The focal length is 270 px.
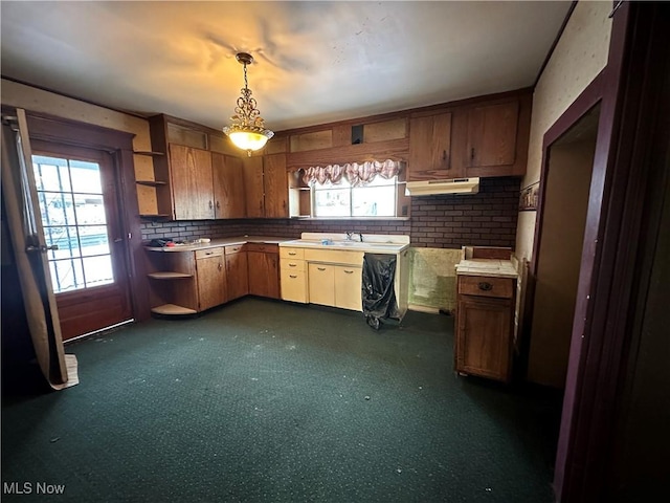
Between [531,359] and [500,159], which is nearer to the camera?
[531,359]

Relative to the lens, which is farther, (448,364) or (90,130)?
(90,130)

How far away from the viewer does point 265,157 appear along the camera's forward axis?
4199 millimetres

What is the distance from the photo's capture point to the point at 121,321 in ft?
10.7

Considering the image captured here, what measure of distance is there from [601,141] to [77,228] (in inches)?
166

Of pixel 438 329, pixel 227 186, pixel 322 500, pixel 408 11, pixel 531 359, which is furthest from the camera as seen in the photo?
pixel 227 186

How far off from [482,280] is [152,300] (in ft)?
12.4

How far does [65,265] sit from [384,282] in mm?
3420

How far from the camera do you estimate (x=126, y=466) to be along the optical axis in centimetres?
143

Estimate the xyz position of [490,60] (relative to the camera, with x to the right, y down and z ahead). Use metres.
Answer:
(1.24, -1.52, 2.16)

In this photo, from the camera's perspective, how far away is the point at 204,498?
4.16 ft

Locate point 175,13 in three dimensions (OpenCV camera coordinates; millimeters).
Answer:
(-943, -1407, 1597)

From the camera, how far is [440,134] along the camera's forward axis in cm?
305

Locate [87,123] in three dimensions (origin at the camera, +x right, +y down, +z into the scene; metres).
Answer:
(-2.58, -1.34, 2.81)

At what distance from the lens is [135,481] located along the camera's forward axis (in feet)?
4.44

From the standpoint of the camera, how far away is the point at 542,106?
2232 mm

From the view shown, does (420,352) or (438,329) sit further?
(438,329)

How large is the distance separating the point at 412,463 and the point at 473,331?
3.34ft

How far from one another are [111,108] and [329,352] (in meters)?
3.59

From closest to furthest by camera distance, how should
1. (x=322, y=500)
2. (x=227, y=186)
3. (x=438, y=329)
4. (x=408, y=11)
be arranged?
(x=322, y=500) → (x=408, y=11) → (x=438, y=329) → (x=227, y=186)

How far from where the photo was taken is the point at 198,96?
2809mm

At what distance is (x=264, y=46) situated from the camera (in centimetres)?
194

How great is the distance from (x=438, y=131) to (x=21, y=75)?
3925 millimetres
